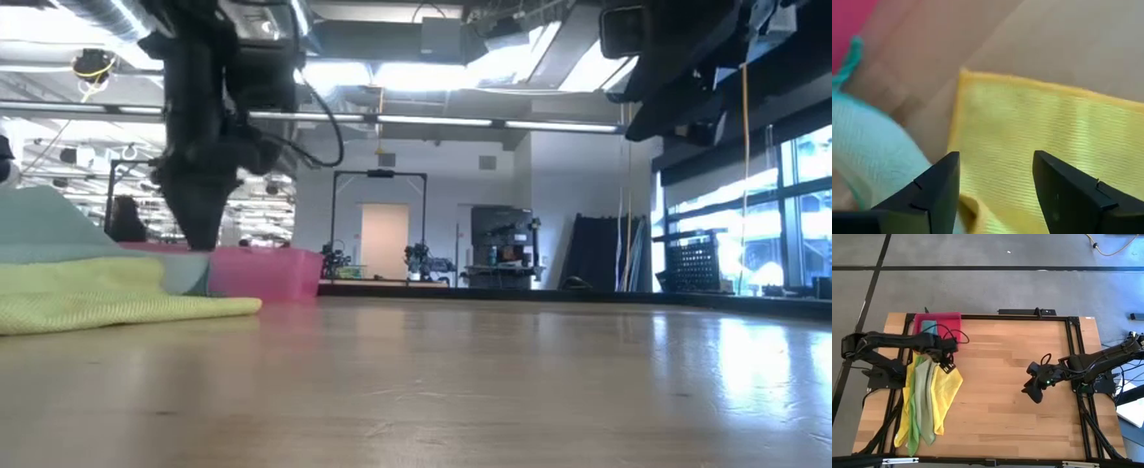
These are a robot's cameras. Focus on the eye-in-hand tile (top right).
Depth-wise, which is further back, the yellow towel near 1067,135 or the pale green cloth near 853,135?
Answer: The yellow towel
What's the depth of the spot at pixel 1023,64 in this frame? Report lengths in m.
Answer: 0.154m
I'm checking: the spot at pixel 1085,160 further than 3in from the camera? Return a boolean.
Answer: True
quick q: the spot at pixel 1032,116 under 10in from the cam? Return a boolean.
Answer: True
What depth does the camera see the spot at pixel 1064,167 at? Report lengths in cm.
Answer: 8.6cm
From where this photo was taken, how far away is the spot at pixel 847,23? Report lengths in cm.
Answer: 14.3cm
